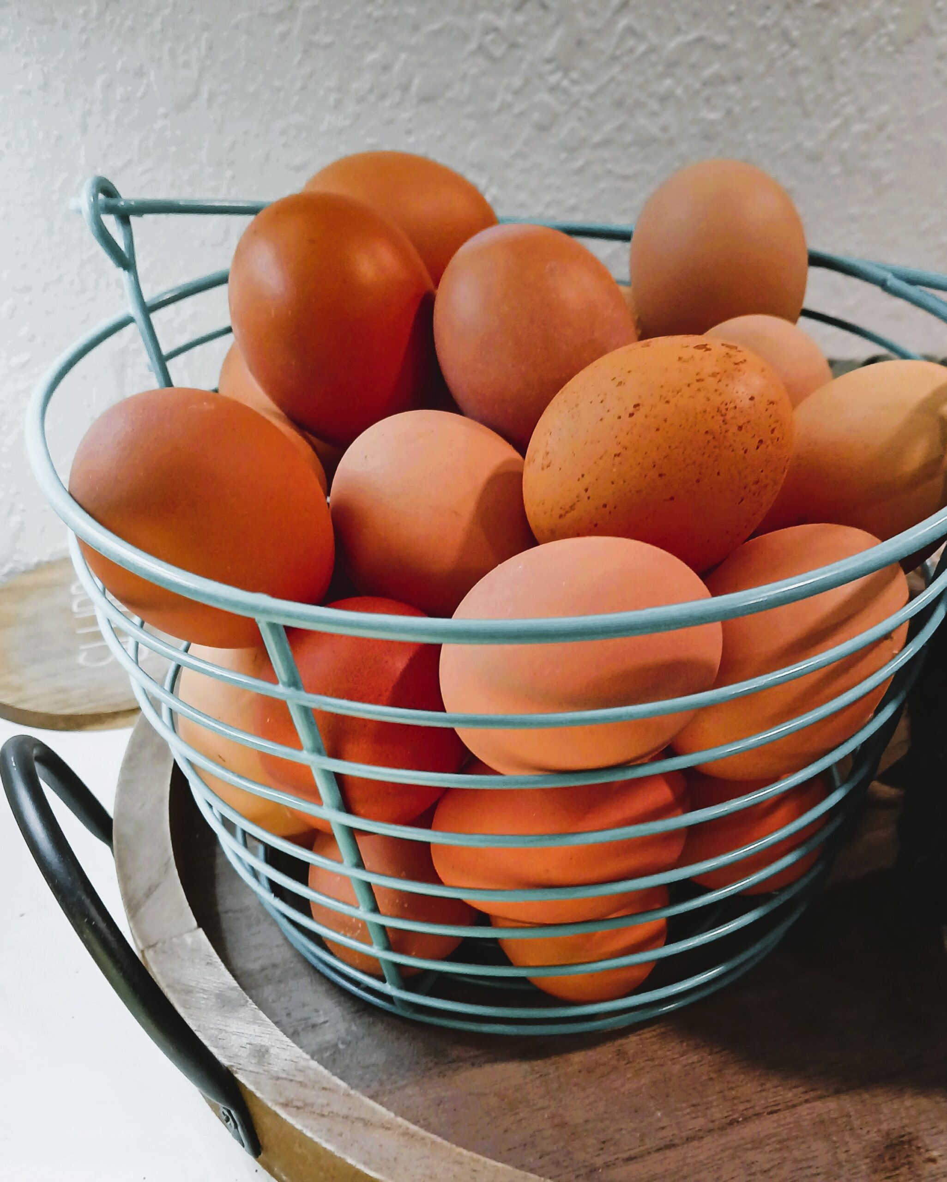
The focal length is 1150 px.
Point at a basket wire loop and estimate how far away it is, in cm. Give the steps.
Position in the image: (494, 841)
Endpoints: (163, 734), (878, 722)
Apparent size = sqrt((878 - 163)^2 + (734 - 722)^2) = 715 px
True size: about 14.3 cm
Depth = focal length * true size / apparent size = 1150 * 14.3 / 715 = 23.0 cm
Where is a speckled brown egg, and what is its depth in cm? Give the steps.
Position in the image: (662, 449)
Endpoints: (523, 485), (790, 416)
Apparent size = sqrt((790 - 523)^2 + (485 - 416)^2) = 276 px
True size: about 5.6 cm
Depth = focal length * true size / apparent size = 1150 * 5.6 / 276 = 23.3 cm
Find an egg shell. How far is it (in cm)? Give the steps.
Position in the image: (578, 661)
Endpoints: (460, 729), (703, 587)
Apparent size = sqrt((703 - 460)^2 + (729 - 587)^2) = 281 px
True size: about 5.2 cm
Depth = focal length * true size / apparent size = 1150 * 5.2 / 281 = 21.3 cm
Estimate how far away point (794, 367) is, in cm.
29.4
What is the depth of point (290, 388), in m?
0.282
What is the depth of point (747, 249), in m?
0.318
